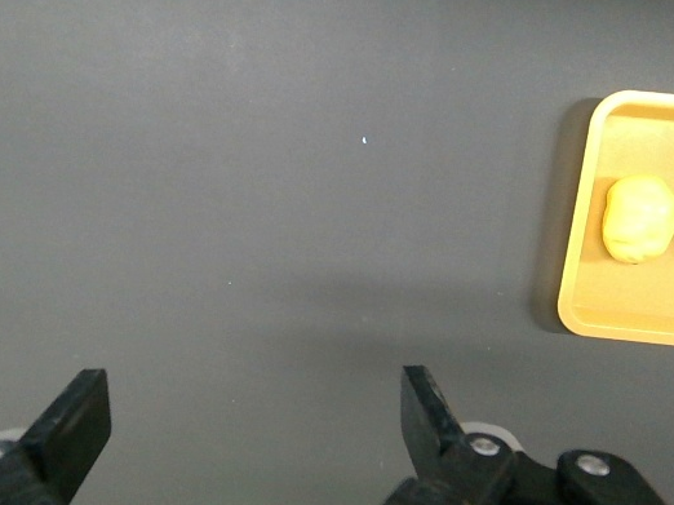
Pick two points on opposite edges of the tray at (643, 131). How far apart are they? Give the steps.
Physical size: about 26.5 cm
Opposite edges: (627, 91), (627, 339)
Size in the image = 339 - 91 = 248 px
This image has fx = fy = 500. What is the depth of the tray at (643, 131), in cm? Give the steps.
Distance = focal length * physical size / size in the image = 500 * 26.5 / 248 = 53.4 cm
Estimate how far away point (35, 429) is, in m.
0.117
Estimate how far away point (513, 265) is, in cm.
56.2
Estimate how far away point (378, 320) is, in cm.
57.5
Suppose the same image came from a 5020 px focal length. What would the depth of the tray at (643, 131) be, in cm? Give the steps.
Distance = focal length * physical size / size in the image = 5020 * 26.5 / 248 = 536.4 cm
